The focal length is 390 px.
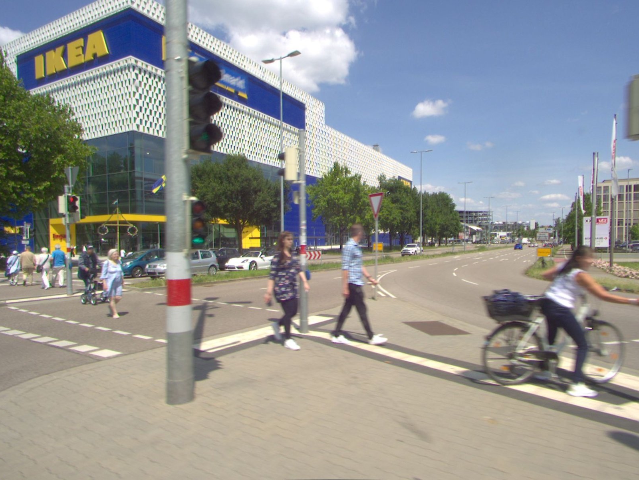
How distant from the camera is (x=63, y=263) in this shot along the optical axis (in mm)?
16097

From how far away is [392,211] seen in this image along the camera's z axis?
242 feet

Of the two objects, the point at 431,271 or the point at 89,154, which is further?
the point at 89,154

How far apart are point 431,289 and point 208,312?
362 inches

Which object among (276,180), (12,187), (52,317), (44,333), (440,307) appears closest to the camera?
(44,333)

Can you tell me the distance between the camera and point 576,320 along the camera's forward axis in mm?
4094

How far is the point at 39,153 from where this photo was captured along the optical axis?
32.7 metres

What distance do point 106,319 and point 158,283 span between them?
7225 mm

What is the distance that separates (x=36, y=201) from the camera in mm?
32646

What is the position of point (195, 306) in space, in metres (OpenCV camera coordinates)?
(-1.21, 0.63, 3.87)

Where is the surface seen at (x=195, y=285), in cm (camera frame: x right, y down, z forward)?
(-121, 43, 388)

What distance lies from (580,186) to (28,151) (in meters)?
64.2

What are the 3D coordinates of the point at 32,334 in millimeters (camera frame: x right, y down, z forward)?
(-5060, 1601, 7067)

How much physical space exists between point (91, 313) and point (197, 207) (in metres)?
7.39

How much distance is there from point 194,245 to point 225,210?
3660cm

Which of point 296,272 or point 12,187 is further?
point 12,187

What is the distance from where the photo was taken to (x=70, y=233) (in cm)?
5879

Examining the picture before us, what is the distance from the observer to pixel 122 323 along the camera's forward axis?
8087mm

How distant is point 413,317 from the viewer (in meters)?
8.68

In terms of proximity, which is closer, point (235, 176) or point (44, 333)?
point (44, 333)

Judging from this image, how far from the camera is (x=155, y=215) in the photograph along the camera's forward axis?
5237cm

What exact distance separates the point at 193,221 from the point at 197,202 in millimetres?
218

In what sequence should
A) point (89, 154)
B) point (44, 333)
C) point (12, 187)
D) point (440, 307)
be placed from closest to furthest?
1. point (44, 333)
2. point (440, 307)
3. point (12, 187)
4. point (89, 154)
